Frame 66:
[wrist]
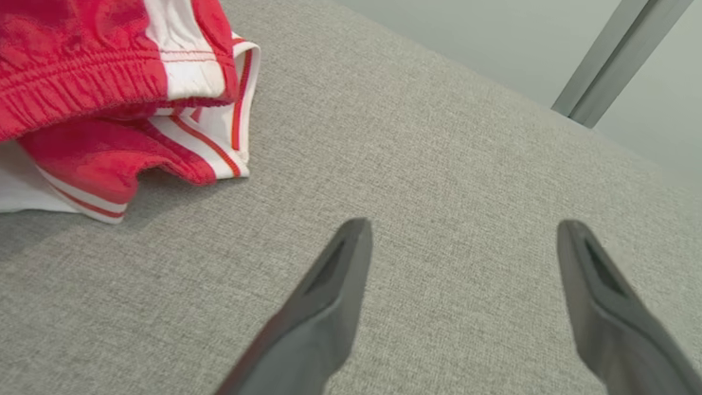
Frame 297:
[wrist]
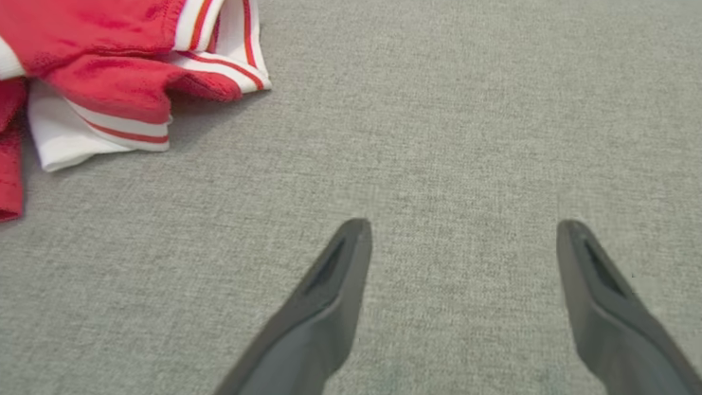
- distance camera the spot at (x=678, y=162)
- 17.6 cm
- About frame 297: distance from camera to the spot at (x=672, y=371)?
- 5.8 cm
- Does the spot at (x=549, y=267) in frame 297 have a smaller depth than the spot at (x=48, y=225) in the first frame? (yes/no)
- Yes
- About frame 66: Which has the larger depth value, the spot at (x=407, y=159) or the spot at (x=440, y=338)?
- The spot at (x=407, y=159)
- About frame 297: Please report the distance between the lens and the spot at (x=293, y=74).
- 24.7 cm
